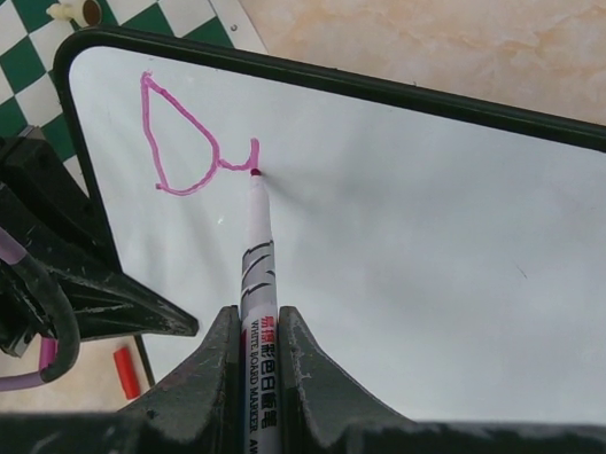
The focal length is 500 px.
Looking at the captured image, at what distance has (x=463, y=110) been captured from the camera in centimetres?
13.5

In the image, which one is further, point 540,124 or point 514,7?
point 514,7

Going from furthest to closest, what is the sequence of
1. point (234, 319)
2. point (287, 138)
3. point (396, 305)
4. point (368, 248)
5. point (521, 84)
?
1. point (521, 84)
2. point (396, 305)
3. point (368, 248)
4. point (287, 138)
5. point (234, 319)

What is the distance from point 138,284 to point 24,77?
0.907 ft

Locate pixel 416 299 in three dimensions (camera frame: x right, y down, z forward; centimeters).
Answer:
(4.6, 3.0, 20.5)

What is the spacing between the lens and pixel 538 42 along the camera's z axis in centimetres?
36.4

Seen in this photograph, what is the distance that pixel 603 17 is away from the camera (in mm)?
359

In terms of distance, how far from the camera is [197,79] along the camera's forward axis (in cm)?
14.8

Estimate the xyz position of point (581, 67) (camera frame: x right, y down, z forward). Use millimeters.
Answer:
(195, -112, 360)

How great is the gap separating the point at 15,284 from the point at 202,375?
0.605 ft

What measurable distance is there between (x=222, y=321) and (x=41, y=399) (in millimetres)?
374

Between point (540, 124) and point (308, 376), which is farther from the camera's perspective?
point (540, 124)

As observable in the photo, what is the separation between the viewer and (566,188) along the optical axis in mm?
147

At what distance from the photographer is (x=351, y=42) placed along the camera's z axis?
1.251 feet

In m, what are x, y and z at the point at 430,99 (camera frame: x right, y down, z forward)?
(0.034, -0.034, 0.135)

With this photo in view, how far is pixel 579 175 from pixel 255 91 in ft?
0.312

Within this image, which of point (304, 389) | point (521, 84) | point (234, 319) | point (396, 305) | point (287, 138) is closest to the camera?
point (304, 389)

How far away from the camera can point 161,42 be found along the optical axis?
0.143 metres

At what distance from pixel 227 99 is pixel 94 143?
61 millimetres

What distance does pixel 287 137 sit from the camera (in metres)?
0.156

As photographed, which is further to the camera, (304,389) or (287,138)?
(287,138)

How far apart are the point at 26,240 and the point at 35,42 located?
27.6cm

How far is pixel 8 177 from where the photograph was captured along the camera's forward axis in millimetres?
223
